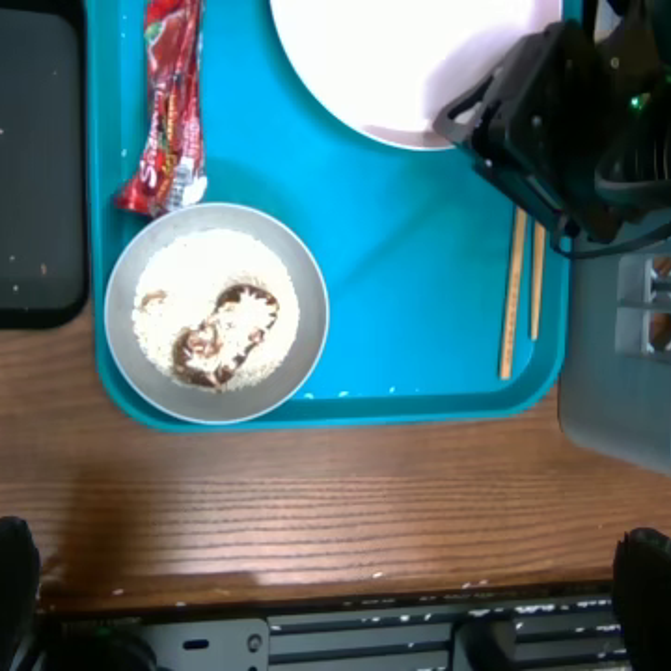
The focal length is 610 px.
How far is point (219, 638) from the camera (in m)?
0.370
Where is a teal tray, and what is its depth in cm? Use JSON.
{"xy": [397, 217], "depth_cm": 39.1}
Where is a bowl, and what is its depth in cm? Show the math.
Location: (200, 407)
Edge pixels: (105, 314), (327, 314)
Span in pixels = 327 - 105 = 222 px
True span ≈ 12.3 cm
Distance = focal length * true span / span in pixels = 610 * 12.3 / 222 = 33.8 cm
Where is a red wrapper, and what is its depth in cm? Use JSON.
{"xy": [166, 187], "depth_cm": 32.4}
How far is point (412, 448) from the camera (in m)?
0.411
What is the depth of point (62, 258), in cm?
34.8
